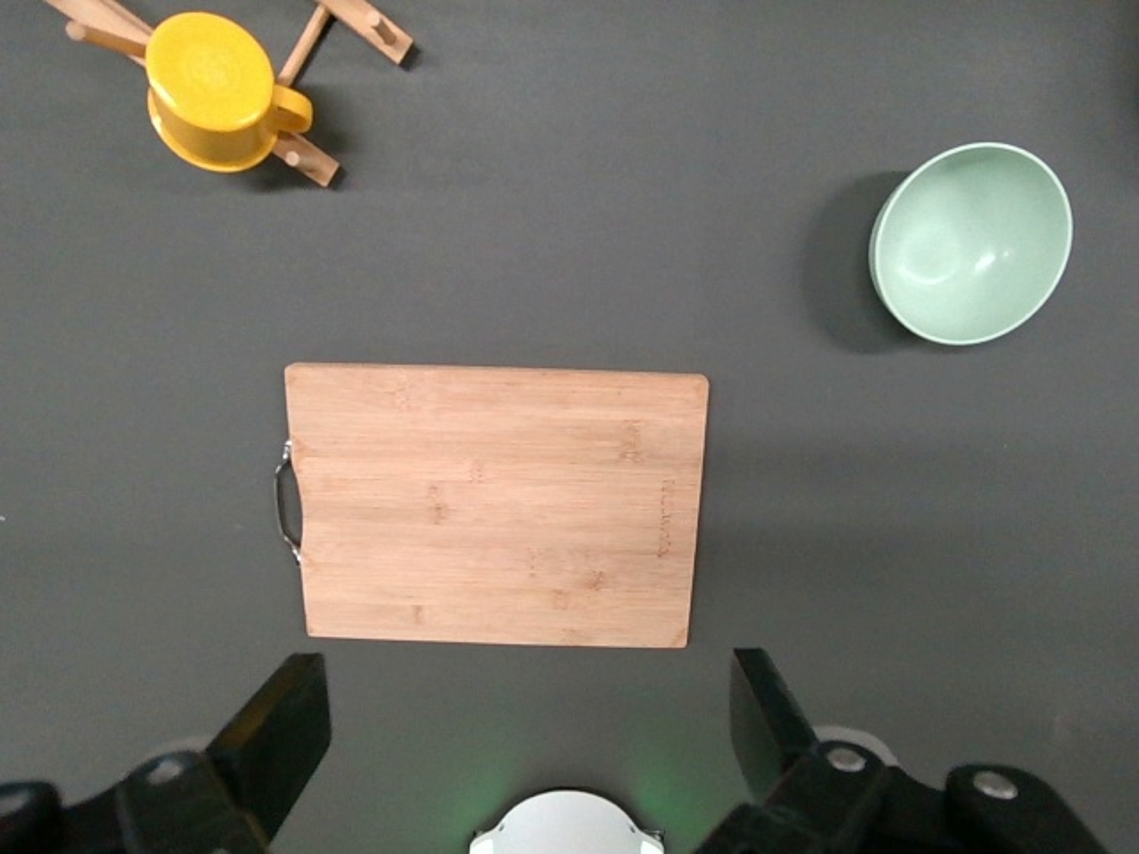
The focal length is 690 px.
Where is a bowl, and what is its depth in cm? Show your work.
Pixel: (970, 241)
Edge pixels: (907, 177), (1038, 308)
Size in the image = sqrt((1038 - 907)^2 + (308 - 177)^2) = 185 px
Physical size: about 13.2 cm
Depth = focal length * physical size / size in the image = 690 * 13.2 / 185 = 49.2 cm
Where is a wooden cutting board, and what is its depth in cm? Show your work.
Pixel: (488, 506)
Edge pixels: (301, 500), (696, 511)
Size in the image = sqrt((696 - 301)^2 + (511 - 500)^2) = 395 px
Physical size: about 32.3 cm
Depth = focal length * physical size / size in the image = 690 * 32.3 / 395 = 56.4 cm
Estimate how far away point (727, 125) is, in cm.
50.0
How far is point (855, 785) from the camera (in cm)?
9.8
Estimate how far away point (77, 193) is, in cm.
51.1
